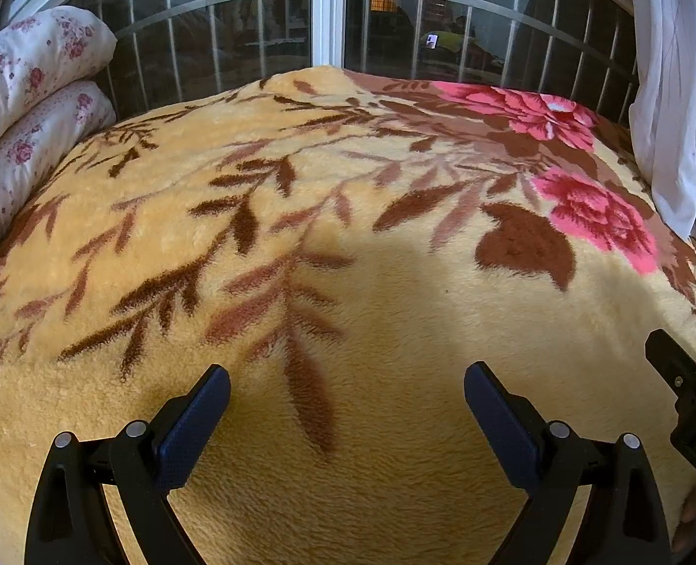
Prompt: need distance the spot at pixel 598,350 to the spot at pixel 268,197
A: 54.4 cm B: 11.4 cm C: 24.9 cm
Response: C

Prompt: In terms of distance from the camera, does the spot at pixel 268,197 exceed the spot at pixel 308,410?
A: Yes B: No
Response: A

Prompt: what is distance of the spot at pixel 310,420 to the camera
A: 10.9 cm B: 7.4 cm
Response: A

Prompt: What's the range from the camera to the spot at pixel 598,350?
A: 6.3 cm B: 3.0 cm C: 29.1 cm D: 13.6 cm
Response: D

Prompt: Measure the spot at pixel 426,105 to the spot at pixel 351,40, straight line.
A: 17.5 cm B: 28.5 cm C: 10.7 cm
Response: B

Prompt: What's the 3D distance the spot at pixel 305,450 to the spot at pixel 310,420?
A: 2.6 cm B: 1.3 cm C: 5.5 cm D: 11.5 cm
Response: B

